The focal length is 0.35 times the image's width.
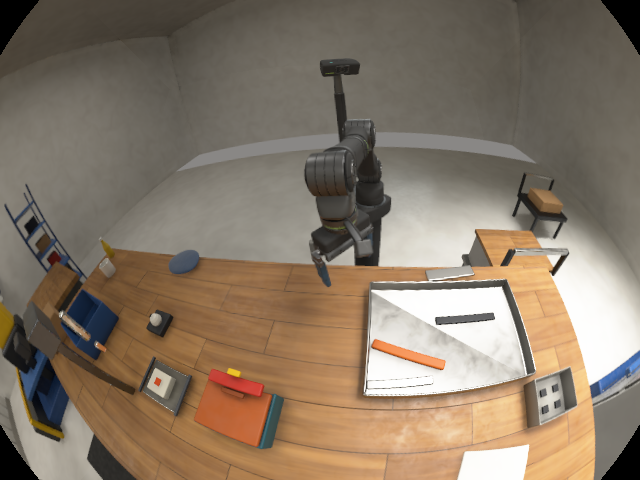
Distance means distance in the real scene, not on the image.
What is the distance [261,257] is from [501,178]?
404.1 cm

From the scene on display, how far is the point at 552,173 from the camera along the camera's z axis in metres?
2.878

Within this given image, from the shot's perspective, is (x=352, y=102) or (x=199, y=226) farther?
(x=352, y=102)

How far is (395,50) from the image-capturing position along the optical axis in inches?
145.78

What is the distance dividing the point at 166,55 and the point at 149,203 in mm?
4836

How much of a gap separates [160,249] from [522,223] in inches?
191.80

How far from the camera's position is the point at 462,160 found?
11.506 feet

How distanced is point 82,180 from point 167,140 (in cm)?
294.9

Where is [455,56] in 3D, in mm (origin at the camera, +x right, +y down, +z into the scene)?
(3295, -4462, 3368)

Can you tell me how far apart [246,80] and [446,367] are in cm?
675.4

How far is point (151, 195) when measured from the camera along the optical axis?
443.8 centimetres

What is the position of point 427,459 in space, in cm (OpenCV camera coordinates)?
(25.5, 52.0, 29.6)

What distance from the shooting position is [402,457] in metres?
0.318

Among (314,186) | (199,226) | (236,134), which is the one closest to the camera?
(314,186)

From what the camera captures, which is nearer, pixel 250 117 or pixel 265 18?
pixel 265 18

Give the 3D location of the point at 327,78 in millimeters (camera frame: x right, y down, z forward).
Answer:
(186, -4008, 4515)

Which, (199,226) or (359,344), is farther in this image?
(199,226)

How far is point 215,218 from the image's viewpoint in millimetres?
2931

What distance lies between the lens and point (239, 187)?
3607 millimetres

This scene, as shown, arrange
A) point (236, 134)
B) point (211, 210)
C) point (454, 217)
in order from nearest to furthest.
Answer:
point (454, 217), point (211, 210), point (236, 134)

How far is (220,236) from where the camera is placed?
257.4cm

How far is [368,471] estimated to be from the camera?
30.5 centimetres

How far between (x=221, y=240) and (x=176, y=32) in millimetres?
7078
